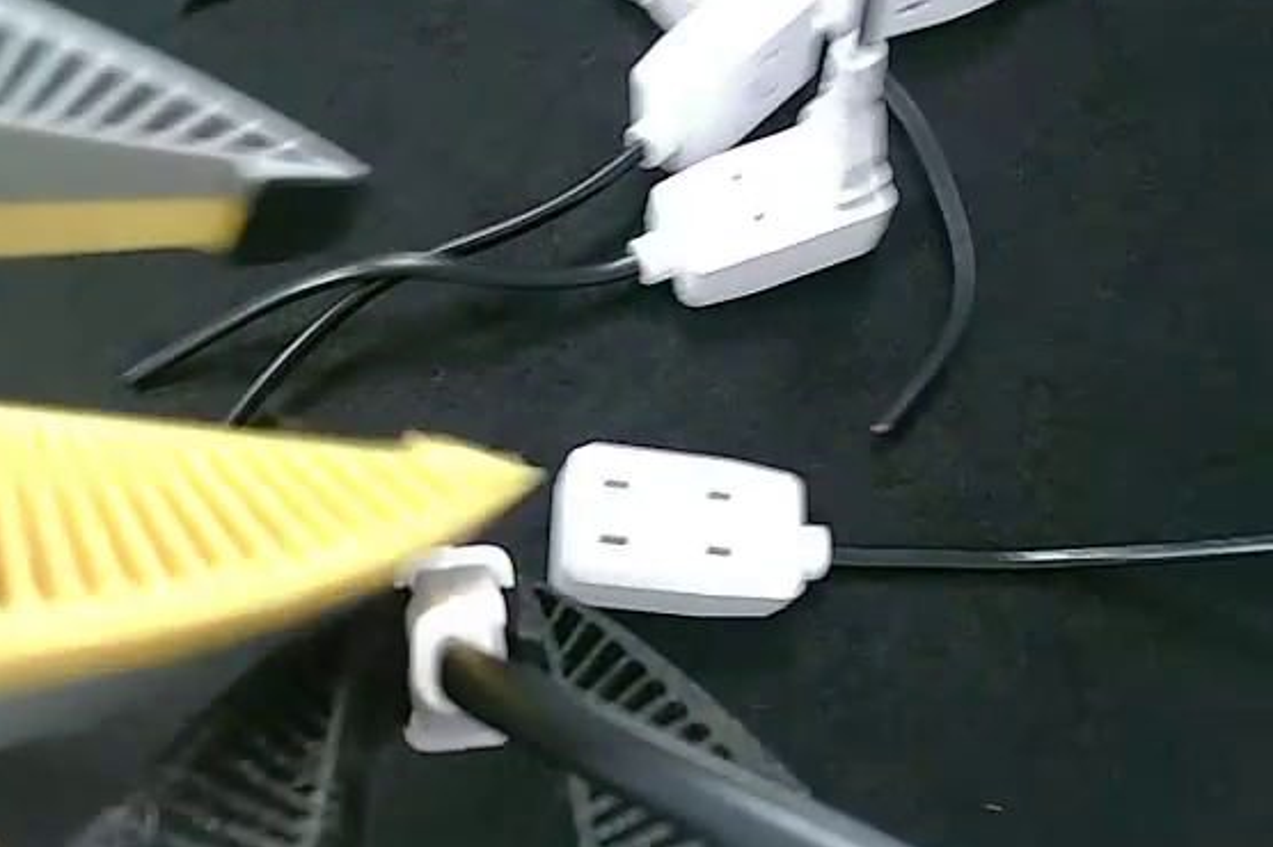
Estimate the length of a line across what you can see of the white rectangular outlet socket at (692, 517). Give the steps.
Actual size ≈ 3.3 cm
Edge pixels: (683, 613), (699, 454)
Size in pixels = √((699 - 683)² + (613 - 454)²) = 160 px
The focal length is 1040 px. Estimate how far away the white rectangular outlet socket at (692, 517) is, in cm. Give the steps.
Distance = focal length · actual size / size in pixels = 1040 · 3.3 / 160 = 21.4 cm
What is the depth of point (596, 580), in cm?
20.6
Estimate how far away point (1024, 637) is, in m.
0.217
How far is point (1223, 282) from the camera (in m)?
0.247
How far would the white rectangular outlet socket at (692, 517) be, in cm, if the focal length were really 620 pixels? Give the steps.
Distance = focal length · actual size / size in pixels = 620 · 3.3 / 160 = 12.8 cm
